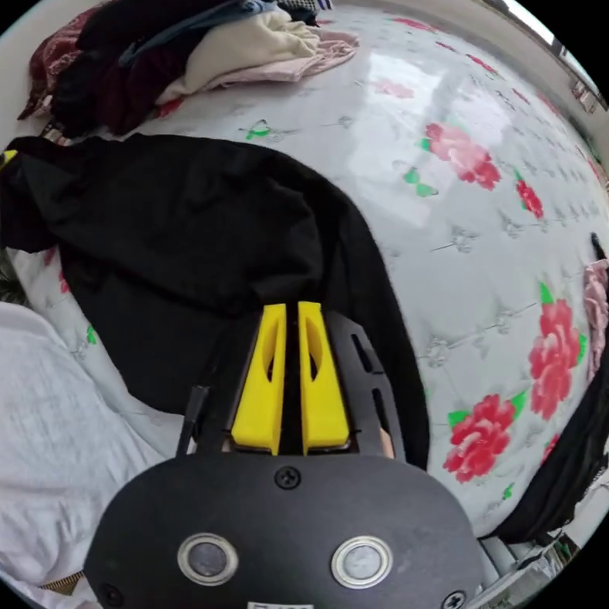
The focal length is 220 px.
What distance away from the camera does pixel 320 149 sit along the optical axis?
30.8 cm

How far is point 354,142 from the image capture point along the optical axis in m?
0.307

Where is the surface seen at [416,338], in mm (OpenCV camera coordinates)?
(150, 43, 267)

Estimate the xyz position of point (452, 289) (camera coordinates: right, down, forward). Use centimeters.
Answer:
(21.1, -2.3, 27.2)

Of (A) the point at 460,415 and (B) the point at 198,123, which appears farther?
(B) the point at 198,123

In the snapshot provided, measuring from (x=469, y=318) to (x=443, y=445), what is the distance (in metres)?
0.189

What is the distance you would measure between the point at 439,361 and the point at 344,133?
0.392 m

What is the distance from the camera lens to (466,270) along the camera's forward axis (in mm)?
274

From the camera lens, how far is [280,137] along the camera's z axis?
0.317m

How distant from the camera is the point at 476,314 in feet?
0.874

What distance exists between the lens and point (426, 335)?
0.267 m

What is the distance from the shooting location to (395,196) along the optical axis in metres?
0.291

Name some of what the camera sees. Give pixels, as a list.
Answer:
- flower-printed bed cover (479, 195)

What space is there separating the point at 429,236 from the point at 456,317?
12.0 centimetres

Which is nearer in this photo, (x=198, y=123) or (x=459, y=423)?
(x=459, y=423)

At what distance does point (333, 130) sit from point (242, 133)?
168 millimetres

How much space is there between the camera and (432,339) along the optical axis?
0.872 ft
